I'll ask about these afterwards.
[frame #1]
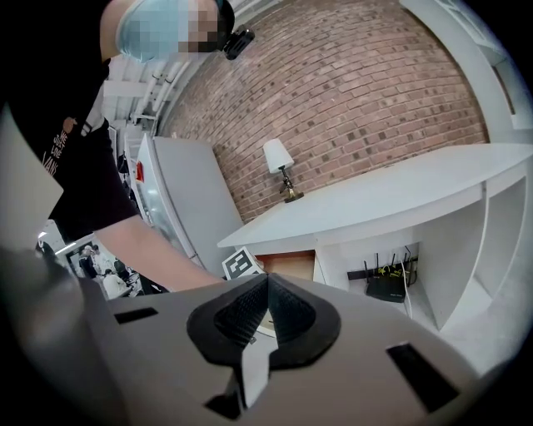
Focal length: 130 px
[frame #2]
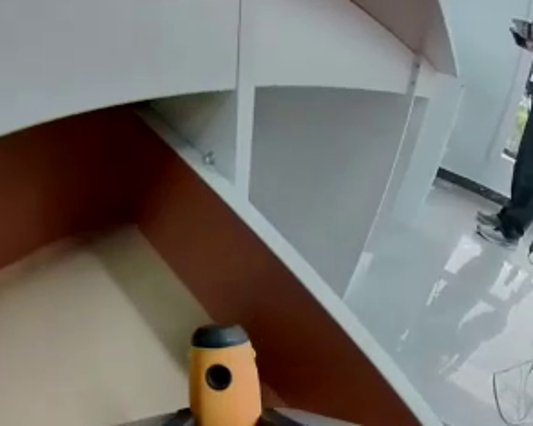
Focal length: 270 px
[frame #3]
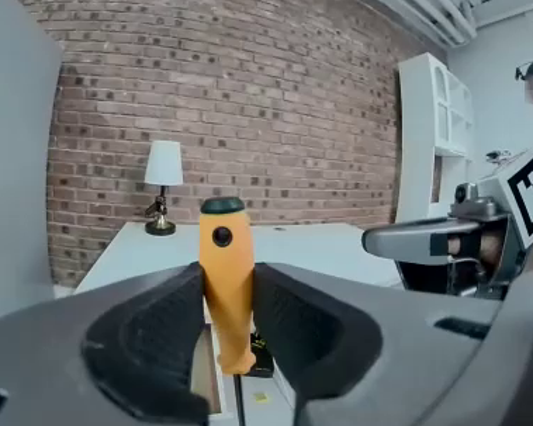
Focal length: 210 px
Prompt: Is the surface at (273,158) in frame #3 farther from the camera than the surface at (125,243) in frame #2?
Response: Yes

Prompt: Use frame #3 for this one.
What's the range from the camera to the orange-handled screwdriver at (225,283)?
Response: Approx. 0.110 meters

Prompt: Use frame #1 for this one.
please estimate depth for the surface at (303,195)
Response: Approx. 0.752 meters

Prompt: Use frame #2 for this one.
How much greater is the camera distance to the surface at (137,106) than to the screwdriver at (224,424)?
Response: Approx. 0.090 meters

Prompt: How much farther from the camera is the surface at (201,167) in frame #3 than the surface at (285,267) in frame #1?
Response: 0.445 meters

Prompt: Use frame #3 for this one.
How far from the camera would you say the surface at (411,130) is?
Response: Approx. 1.404 meters

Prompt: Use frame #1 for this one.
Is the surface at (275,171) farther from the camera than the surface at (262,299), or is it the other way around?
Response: The surface at (275,171)

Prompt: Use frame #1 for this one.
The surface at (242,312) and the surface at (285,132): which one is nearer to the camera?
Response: The surface at (242,312)

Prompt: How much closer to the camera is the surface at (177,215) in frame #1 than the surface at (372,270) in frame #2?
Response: 0.352 meters

